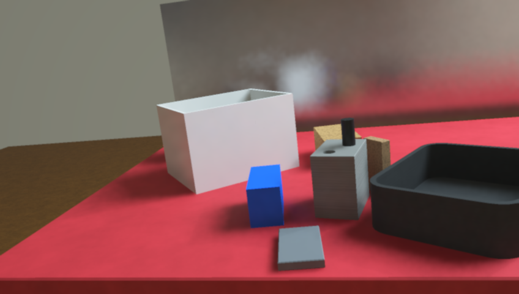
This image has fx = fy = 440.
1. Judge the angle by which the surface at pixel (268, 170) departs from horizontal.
0°.
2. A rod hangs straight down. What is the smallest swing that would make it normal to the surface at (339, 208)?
90°.
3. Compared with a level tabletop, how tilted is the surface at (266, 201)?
90°.
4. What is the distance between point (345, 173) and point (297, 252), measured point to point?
114 millimeters.
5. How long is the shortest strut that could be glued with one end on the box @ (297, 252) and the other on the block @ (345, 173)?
38 millimeters.
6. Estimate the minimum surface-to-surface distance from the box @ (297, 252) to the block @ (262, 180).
27 millimeters.
